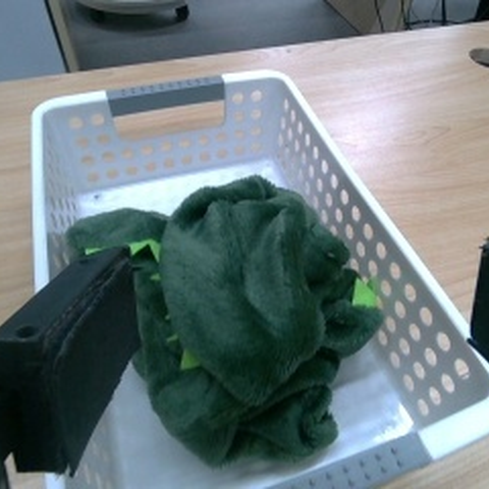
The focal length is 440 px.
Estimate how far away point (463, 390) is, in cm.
19.4
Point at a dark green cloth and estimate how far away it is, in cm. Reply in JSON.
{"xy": [251, 320], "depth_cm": 16.5}
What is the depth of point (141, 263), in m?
0.220
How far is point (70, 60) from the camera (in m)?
1.324
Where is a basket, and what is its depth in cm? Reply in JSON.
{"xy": [422, 398], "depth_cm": 22.5}
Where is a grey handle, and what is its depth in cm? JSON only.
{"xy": [174, 94], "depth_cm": 30.0}
